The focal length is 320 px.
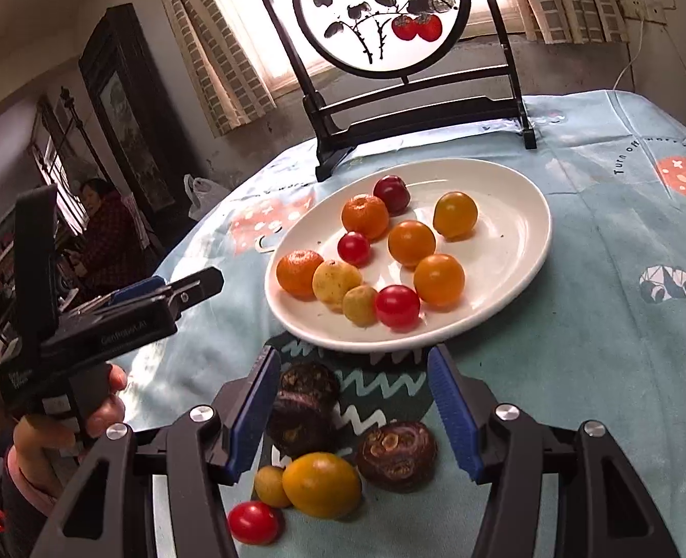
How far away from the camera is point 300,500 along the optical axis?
0.130m

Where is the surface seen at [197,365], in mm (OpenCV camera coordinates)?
(-146, 87, 284)

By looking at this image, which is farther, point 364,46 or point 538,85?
point 538,85

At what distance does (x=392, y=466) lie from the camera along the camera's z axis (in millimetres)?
134

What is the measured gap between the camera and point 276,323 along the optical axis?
0.281m

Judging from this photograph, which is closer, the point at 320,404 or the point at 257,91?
the point at 320,404

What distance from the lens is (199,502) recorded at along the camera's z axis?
46 millimetres

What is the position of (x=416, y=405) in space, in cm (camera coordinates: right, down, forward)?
(4.4, 7.7, 17.7)

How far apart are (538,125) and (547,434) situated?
49.5 centimetres

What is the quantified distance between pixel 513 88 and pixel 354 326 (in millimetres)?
410

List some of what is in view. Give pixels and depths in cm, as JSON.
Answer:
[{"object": "large yellow fruit", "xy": [322, 484], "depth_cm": 12.9}, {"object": "plate", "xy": [524, 225], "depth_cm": 22.9}, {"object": "red tomato", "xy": [253, 522], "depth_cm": 12.9}]

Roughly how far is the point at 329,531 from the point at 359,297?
0.156 metres

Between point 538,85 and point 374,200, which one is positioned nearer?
point 374,200

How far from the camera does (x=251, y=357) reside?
263 mm

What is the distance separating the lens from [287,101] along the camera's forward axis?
116.1 centimetres

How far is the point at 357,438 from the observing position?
17.6 cm

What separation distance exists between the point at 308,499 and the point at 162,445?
98mm

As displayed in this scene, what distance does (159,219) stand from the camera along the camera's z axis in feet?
5.605
